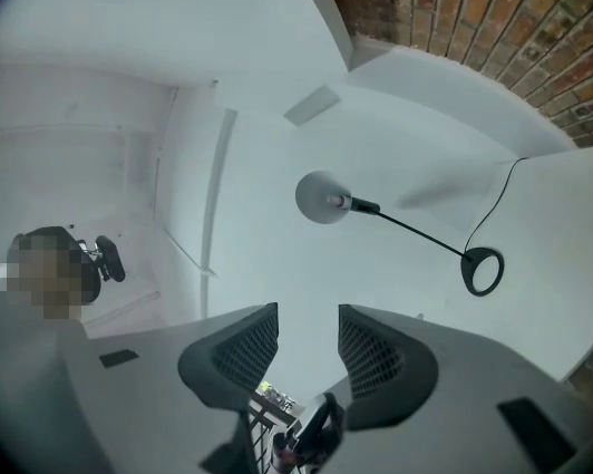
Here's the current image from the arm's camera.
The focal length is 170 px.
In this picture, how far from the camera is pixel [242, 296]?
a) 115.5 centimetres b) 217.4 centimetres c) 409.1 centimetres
a
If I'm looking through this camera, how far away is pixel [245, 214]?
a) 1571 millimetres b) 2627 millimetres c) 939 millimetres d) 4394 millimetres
c
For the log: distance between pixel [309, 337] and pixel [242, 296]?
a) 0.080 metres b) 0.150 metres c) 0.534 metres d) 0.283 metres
c
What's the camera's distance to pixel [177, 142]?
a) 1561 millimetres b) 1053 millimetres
b
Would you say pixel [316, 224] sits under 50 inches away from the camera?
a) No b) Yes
b
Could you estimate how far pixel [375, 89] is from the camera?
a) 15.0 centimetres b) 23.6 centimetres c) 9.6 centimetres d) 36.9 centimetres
d
